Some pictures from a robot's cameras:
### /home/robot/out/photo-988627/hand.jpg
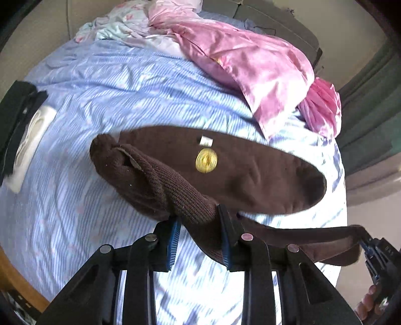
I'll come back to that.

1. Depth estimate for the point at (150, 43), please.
Seen from the camera, the point at (150, 43) lies at a depth of 0.369 m.
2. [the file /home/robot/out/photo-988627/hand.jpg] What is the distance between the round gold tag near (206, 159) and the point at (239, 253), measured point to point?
The segment joining the round gold tag near (206, 159) and the point at (239, 253) has a length of 0.243 m.
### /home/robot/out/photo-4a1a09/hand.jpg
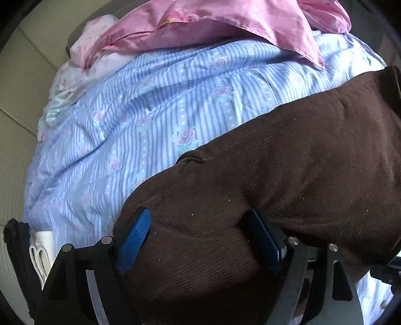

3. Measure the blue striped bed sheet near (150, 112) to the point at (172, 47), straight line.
The actual distance between the blue striped bed sheet near (150, 112) and the point at (172, 47) is close to 0.148 m.
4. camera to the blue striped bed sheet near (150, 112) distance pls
Seen from the camera, the blue striped bed sheet near (150, 112) lies at a depth of 0.190 m.
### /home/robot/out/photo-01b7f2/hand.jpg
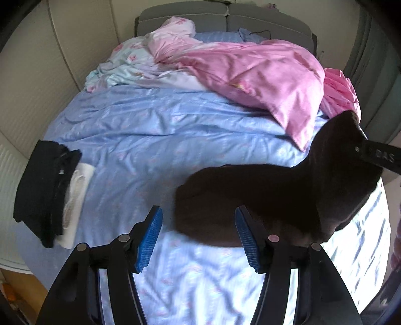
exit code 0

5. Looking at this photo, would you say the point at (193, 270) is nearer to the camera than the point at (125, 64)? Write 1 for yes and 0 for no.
1
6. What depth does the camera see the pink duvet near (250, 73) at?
Along the camera's viewing axis, the pink duvet near (250, 73) is 0.357 m out.
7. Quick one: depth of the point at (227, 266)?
In this image, the depth of the point at (227, 266) is roughly 0.247 m.
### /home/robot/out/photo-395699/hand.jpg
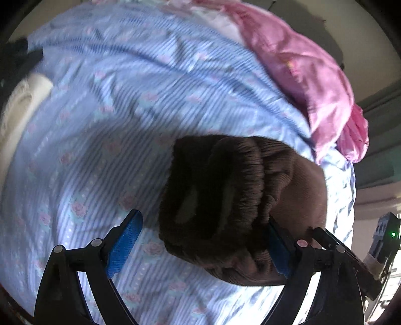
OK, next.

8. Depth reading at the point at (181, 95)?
The range from the camera to the point at (181, 95) is 0.205 m.
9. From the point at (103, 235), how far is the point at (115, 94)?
A straight line from the point at (103, 235) to the point at (115, 94) would be 0.187 m long.
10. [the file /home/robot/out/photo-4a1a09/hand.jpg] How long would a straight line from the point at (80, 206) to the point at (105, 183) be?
The direct distance between the point at (80, 206) and the point at (105, 183) works out to 0.073 m.
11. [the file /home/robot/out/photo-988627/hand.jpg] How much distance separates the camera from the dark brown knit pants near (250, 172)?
The estimated depth of the dark brown knit pants near (250, 172) from the camera is 0.335 m.
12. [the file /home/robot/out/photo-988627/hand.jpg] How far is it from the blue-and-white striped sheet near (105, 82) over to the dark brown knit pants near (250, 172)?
The vector from the blue-and-white striped sheet near (105, 82) to the dark brown knit pants near (250, 172) has a length of 0.451 m.
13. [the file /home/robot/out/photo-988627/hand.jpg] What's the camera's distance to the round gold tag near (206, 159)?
The estimated depth of the round gold tag near (206, 159) from the camera is 0.301 m.
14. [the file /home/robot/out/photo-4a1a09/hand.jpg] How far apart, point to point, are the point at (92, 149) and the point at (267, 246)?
The straight-line distance between the point at (92, 149) and the point at (267, 246) is 0.266 m.
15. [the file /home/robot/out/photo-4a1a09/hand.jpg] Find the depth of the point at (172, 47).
The picture puts the point at (172, 47) at a depth of 0.209 m.
